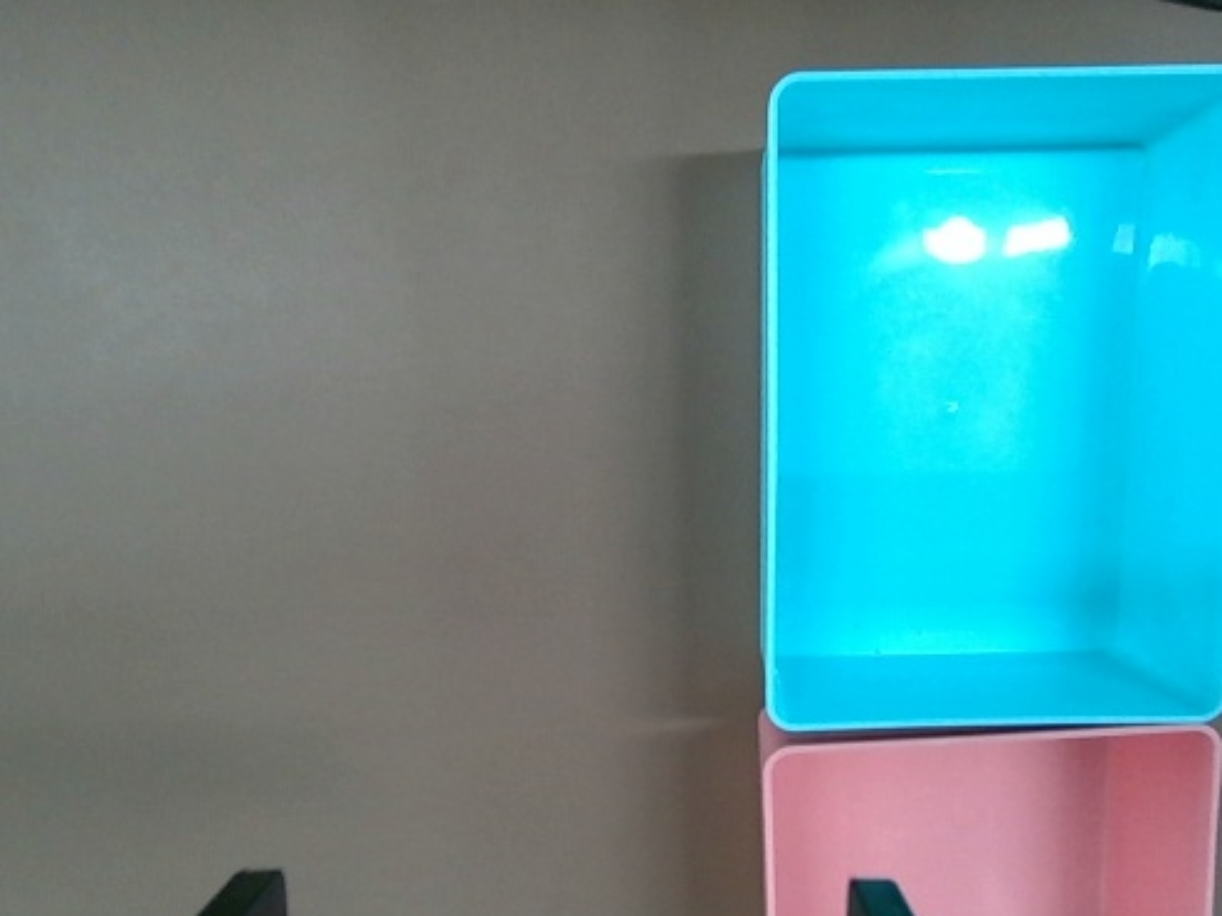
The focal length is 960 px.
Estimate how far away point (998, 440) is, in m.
0.57
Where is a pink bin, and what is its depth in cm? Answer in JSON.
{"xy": [1052, 855], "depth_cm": 60.8}
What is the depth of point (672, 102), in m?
0.54
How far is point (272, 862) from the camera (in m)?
0.61
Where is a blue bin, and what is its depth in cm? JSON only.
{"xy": [1018, 258], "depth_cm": 55.2}
